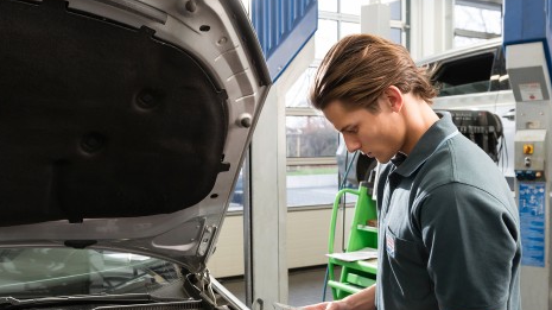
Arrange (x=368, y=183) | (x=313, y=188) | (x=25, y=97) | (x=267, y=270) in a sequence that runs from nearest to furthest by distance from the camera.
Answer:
(x=25, y=97) → (x=267, y=270) → (x=368, y=183) → (x=313, y=188)

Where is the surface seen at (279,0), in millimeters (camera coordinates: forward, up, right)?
(2632, 706, 14)

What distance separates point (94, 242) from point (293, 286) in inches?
161

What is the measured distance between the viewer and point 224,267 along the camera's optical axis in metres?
5.89

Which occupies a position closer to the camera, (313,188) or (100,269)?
(100,269)

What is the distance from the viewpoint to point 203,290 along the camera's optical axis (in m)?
2.14

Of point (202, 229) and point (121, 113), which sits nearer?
point (121, 113)

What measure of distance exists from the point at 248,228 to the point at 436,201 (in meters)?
1.69

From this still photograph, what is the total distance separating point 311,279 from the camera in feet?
20.1

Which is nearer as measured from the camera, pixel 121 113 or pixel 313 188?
pixel 121 113

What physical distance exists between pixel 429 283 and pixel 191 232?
37.8 inches

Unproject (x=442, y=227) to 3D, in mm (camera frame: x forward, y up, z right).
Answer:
(1232, -155, 354)

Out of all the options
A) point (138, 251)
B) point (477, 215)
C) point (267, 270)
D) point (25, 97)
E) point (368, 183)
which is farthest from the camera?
point (368, 183)

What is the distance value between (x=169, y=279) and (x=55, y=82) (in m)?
1.06

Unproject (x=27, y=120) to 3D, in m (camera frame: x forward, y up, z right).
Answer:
(1.53, 0.10, -0.69)

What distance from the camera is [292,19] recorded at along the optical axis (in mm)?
2656

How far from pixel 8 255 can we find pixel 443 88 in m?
5.13

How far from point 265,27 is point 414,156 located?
1.41 metres

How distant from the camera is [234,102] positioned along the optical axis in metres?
1.73

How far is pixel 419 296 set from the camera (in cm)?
137

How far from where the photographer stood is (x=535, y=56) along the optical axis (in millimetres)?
2901

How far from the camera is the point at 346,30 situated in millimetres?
7413

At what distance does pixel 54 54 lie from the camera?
1396 mm
